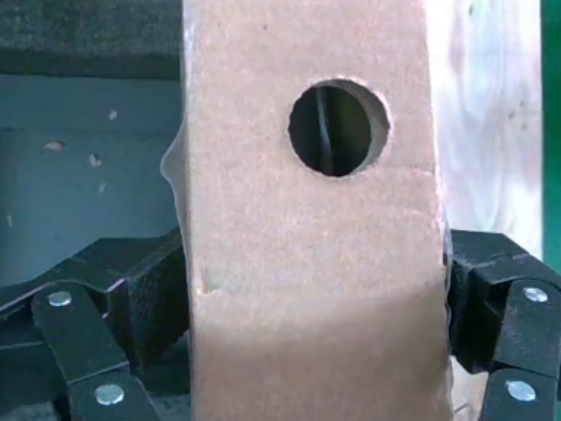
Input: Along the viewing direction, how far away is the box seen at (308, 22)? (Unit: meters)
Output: 0.123 m.
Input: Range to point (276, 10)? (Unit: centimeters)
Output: 12.2 cm.
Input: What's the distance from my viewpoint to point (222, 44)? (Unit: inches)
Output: 4.7 in.
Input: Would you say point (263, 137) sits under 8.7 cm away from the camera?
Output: No.
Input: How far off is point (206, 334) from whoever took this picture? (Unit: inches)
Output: 4.7 in.
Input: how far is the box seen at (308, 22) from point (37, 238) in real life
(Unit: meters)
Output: 0.384 m.
